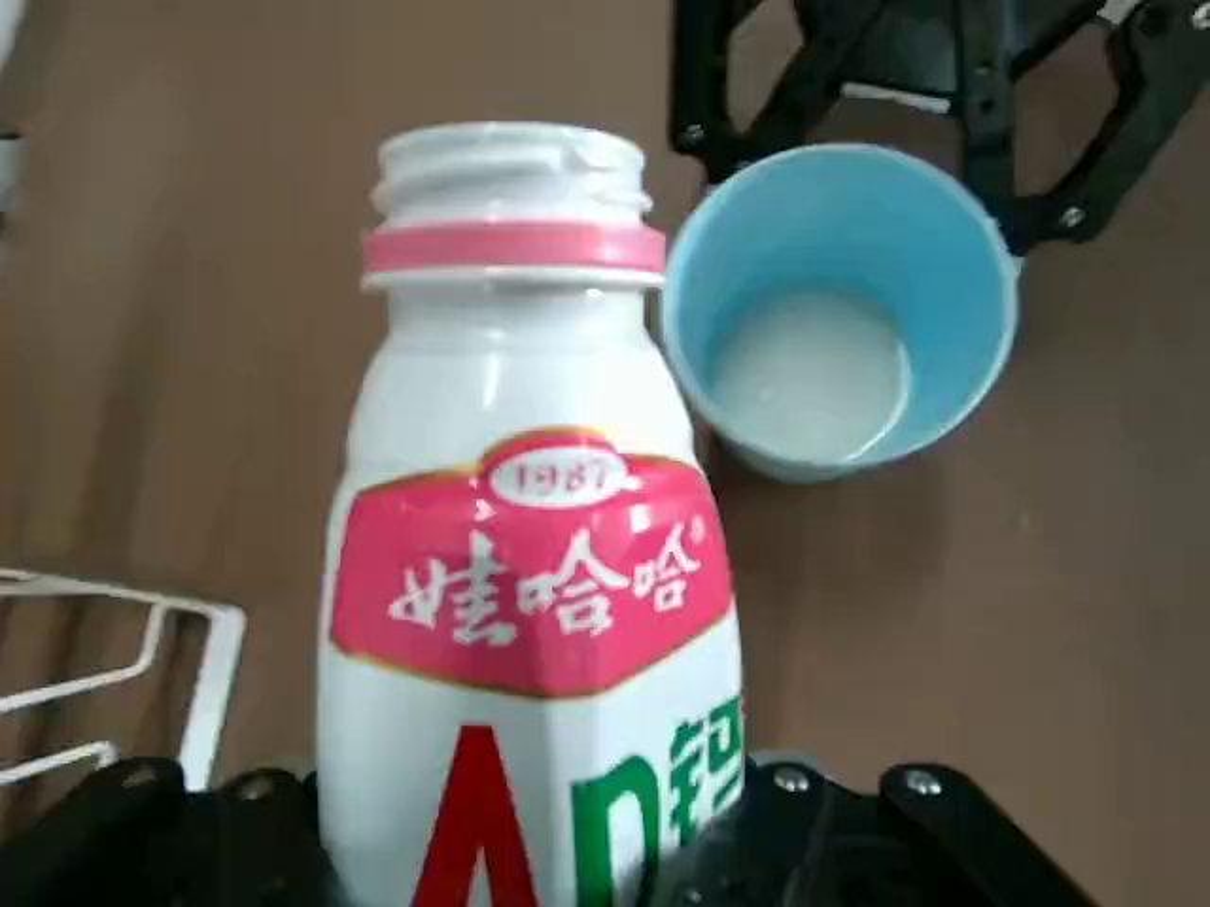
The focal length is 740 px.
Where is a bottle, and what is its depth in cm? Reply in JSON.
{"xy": [537, 565], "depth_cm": 7.5}
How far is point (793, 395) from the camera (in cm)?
23.5
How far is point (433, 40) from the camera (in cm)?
29.7
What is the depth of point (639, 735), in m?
0.081
